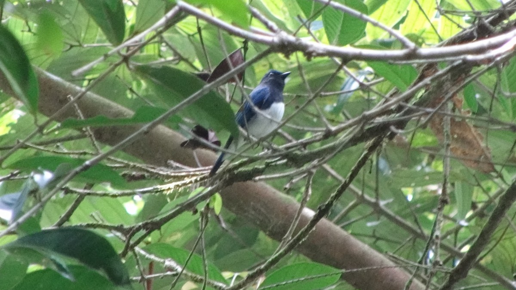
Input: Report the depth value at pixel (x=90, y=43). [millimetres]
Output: 1003 mm
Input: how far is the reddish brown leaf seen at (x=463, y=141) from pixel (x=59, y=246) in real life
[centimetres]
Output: 51.9 cm
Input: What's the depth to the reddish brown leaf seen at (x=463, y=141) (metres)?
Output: 0.994 m
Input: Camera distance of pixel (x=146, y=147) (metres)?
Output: 1.015 m
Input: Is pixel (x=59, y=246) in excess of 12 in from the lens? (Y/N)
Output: Y
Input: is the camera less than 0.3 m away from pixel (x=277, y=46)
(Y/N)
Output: N
